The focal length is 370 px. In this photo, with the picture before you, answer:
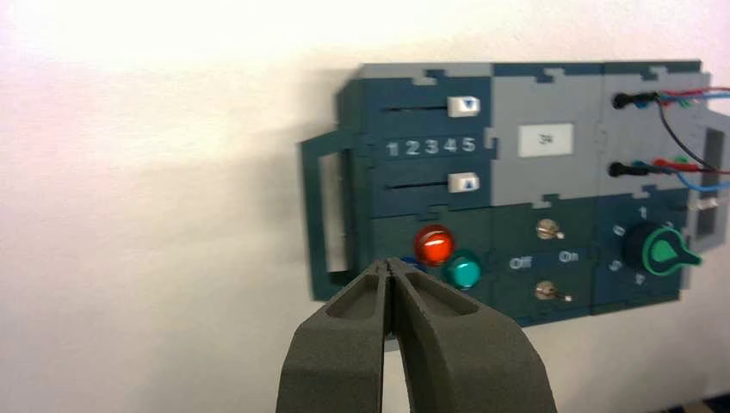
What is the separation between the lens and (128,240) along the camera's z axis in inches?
12.94

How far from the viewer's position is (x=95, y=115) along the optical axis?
30.8 centimetres

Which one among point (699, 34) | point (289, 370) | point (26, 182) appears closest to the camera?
point (289, 370)

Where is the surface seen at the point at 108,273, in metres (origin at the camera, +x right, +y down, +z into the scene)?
(-0.227, 0.058, 0.329)

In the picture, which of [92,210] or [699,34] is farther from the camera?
[699,34]

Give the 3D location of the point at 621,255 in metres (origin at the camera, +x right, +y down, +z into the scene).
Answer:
(0.231, 0.042, 0.333)

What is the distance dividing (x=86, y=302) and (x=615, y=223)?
1.556 feet

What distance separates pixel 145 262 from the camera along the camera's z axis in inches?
13.17

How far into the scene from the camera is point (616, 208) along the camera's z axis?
1.065 feet

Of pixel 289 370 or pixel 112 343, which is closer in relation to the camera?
pixel 289 370

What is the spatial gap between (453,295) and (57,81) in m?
0.360

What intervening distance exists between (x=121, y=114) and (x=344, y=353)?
32.9 centimetres

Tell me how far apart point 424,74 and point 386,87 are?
3.0 cm

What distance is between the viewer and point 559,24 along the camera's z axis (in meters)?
0.380

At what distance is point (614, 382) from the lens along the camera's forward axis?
47.1cm

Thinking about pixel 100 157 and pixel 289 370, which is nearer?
pixel 289 370

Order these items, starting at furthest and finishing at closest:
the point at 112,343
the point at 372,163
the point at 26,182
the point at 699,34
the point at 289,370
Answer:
the point at 699,34
the point at 112,343
the point at 26,182
the point at 372,163
the point at 289,370

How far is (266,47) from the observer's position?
0.327 meters

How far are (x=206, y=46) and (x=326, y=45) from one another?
0.104 metres

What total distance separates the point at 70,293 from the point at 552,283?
422 mm

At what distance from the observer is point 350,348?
0.076m

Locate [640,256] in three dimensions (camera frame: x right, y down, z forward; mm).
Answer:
(236, 42, 315)

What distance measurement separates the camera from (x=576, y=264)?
32.4cm
